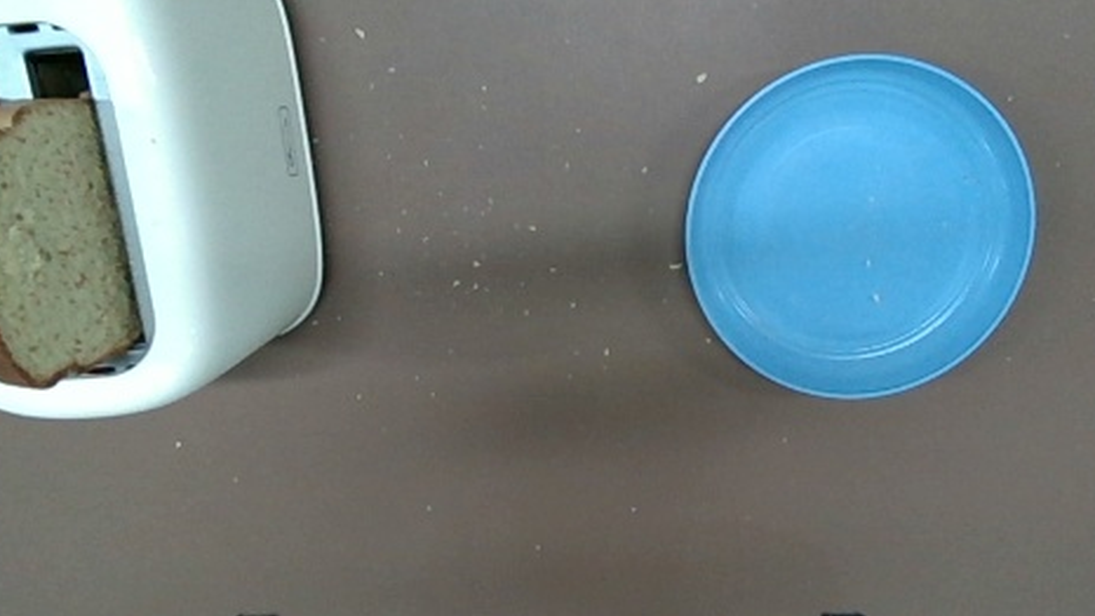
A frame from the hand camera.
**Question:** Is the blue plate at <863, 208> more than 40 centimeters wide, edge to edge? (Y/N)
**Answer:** N

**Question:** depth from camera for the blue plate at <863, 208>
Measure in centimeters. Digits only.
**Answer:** 53.4

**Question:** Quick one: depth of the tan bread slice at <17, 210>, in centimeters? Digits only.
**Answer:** 33.9

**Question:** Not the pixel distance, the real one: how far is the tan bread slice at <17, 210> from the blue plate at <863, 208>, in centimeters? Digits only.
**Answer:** 41.9

